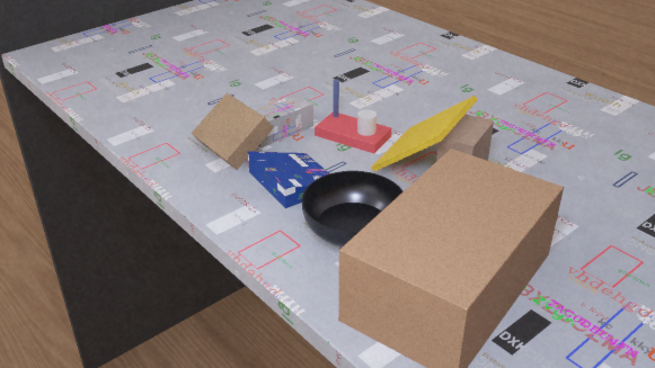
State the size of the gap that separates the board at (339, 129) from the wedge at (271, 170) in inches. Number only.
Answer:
2.0
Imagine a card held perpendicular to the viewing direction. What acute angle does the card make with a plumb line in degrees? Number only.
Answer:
35
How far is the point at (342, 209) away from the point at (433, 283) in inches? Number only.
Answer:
10.6
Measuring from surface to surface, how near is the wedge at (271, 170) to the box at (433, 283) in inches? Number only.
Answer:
5.5
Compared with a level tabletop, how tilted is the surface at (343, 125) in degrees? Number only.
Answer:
0
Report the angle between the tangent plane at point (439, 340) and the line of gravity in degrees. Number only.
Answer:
0
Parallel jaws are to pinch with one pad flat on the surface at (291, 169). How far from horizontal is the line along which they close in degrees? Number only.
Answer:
69
